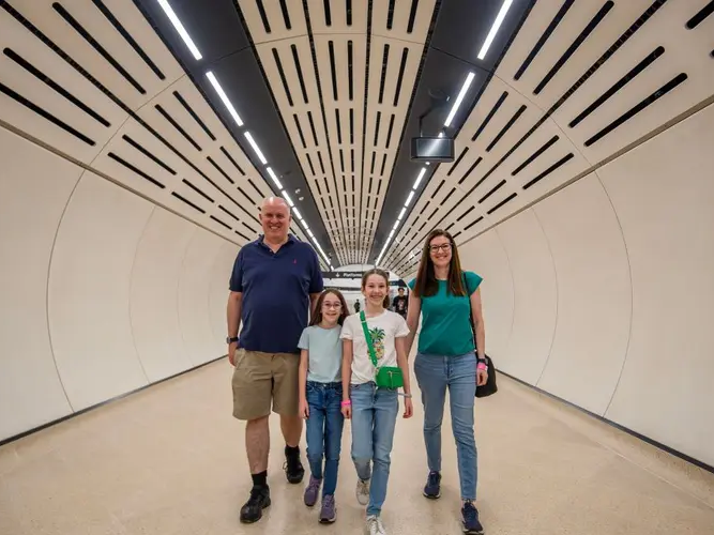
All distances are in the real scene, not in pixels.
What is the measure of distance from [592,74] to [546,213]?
2.30 m

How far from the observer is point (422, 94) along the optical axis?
191 inches

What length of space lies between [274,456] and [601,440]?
366 cm

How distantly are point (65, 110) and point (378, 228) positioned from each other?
41.4 feet

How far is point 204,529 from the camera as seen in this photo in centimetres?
228

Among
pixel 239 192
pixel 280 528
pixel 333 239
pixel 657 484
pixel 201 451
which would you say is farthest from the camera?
pixel 333 239

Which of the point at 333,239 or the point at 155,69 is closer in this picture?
the point at 155,69

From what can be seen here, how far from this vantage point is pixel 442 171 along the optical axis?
23.9 ft

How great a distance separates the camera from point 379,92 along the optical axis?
202 inches

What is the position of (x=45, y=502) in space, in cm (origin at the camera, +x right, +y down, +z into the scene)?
(-240, 182, 263)

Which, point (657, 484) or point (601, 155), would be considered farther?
point (601, 155)

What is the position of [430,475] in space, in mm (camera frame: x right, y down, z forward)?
(595, 1659, 2619)

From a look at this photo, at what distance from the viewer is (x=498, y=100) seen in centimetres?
444

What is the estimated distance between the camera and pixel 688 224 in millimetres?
2932

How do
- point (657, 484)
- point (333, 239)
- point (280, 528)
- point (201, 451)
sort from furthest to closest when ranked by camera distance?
1. point (333, 239)
2. point (201, 451)
3. point (657, 484)
4. point (280, 528)

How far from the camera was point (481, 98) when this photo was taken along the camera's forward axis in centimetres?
459

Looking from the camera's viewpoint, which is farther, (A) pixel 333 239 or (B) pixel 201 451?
(A) pixel 333 239

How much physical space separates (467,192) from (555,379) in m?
4.06

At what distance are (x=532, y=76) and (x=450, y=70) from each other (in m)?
1.01

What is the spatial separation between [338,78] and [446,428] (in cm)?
508

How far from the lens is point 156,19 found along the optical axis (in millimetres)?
3288

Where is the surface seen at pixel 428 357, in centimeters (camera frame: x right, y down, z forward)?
(55, 68, 249)

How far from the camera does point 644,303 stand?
3521 millimetres
